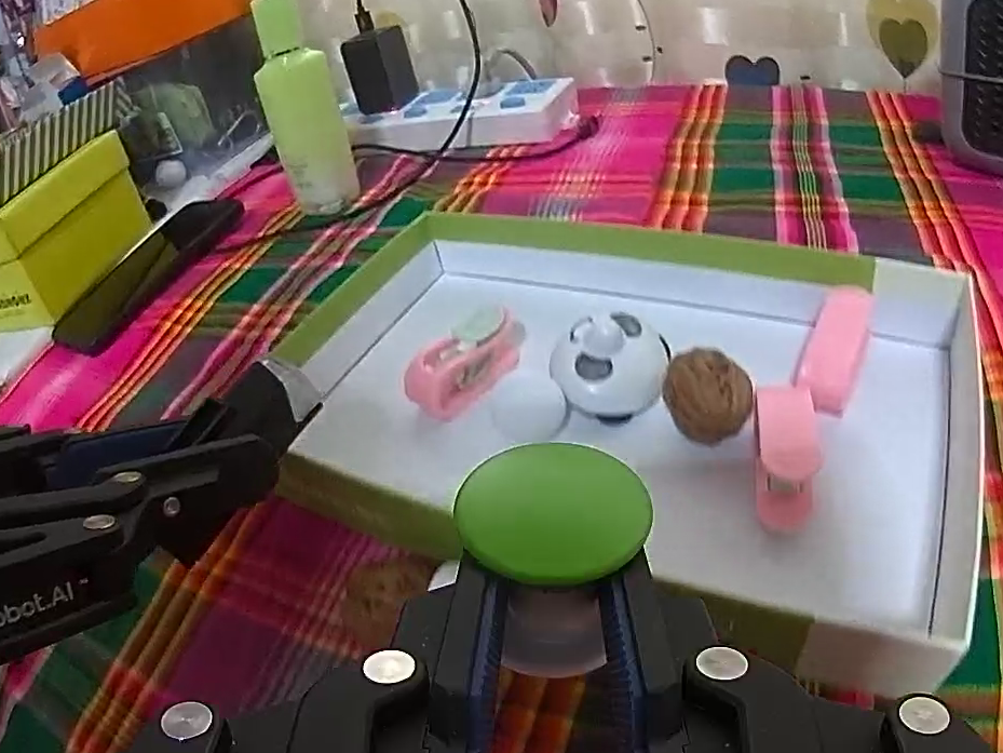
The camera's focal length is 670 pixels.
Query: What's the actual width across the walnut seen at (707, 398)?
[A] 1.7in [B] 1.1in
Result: [B] 1.1in
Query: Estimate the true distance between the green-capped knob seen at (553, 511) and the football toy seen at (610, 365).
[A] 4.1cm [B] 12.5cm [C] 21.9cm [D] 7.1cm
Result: [B] 12.5cm
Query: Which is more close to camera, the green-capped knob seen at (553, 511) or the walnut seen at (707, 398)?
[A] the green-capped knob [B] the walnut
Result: [A] the green-capped knob
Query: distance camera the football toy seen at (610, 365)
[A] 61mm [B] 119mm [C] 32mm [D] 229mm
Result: [D] 229mm
